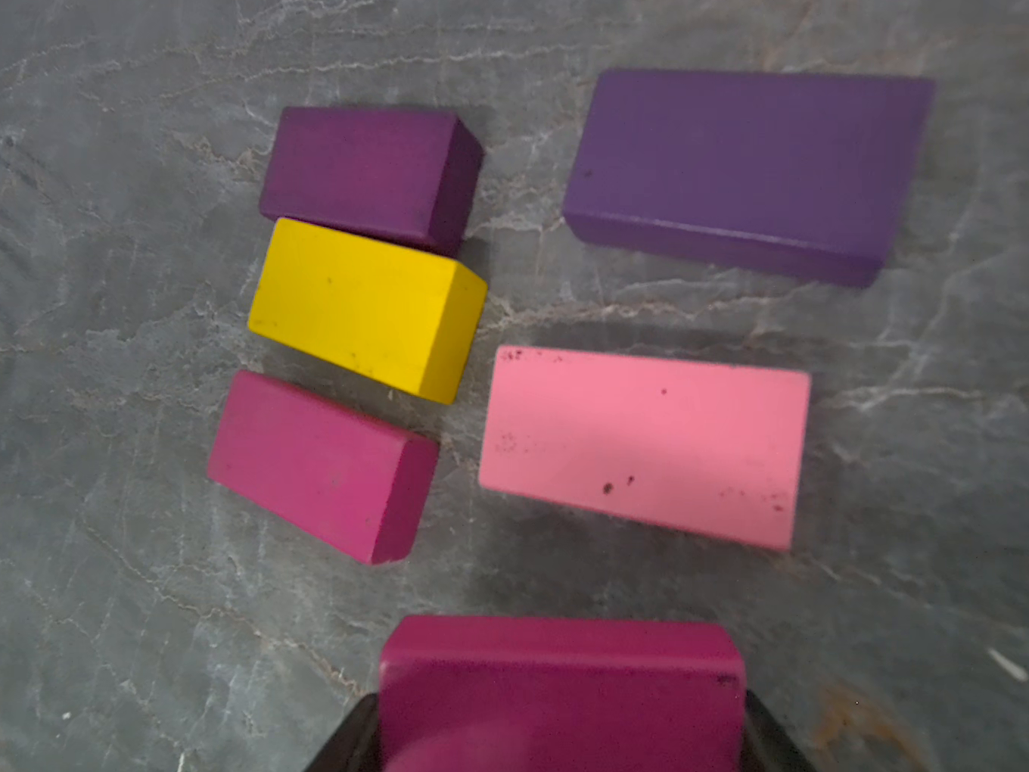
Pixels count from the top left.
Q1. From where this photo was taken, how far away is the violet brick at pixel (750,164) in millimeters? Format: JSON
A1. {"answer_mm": 92}

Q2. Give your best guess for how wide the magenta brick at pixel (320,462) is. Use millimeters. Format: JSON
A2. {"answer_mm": 30}

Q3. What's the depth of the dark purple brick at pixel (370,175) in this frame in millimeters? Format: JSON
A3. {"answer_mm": 126}

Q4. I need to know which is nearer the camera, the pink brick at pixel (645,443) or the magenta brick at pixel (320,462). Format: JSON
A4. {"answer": "pink brick"}

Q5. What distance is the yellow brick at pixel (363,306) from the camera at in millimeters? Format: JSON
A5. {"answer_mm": 123}

